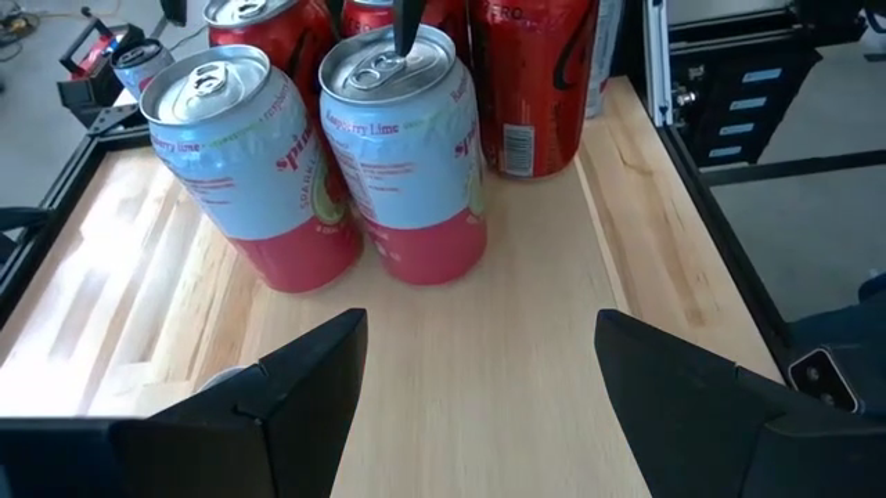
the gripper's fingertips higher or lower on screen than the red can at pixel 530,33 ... lower
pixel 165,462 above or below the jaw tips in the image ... below
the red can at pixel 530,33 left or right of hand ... right
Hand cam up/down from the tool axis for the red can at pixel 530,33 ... up
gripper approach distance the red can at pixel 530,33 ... 135 mm
